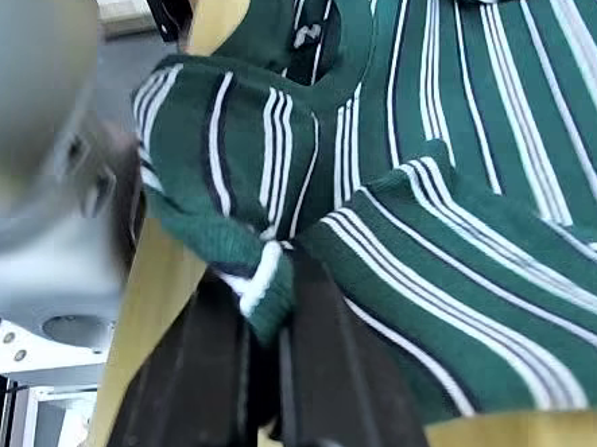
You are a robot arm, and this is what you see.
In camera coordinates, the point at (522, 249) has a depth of 14 centimetres.
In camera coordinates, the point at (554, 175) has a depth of 15 centimetres.
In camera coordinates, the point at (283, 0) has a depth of 24 centimetres.
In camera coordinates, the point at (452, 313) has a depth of 13 centimetres.
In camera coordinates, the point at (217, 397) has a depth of 6 centimetres.
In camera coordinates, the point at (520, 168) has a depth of 15 centimetres.
